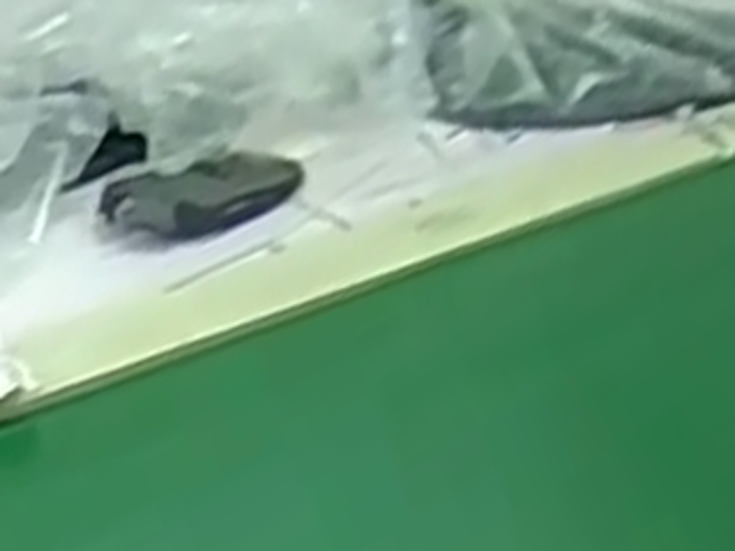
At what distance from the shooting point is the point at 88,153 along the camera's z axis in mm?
916

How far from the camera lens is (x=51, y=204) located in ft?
2.975

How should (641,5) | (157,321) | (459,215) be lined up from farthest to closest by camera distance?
(641,5) → (459,215) → (157,321)

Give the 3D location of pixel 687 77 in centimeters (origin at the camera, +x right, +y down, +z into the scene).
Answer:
(18.1, -11.2, 102.4)

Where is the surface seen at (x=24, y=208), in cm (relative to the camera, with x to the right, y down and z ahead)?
(-16.7, -3.3, 89.8)

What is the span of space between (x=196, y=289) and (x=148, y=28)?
0.158m

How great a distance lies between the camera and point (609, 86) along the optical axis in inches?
40.30

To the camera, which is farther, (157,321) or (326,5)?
(326,5)

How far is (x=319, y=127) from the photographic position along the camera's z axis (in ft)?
3.293

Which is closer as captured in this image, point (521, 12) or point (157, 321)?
point (157, 321)

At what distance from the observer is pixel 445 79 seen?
1.037 meters

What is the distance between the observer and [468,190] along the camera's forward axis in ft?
3.156

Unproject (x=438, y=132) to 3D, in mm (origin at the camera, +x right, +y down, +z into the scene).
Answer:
(40, -80, 1021)

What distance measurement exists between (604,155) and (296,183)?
0.178 metres

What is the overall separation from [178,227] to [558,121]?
0.249 meters

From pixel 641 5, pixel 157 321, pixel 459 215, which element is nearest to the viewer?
pixel 157 321

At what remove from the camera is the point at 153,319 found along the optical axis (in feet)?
2.757

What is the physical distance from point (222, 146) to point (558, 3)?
0.220 m

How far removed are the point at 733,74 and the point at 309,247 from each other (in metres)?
0.295

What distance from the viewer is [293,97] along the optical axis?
3.326ft

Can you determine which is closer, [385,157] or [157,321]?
[157,321]

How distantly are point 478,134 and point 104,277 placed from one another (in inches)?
9.75

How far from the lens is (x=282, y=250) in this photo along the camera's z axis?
89.2 centimetres
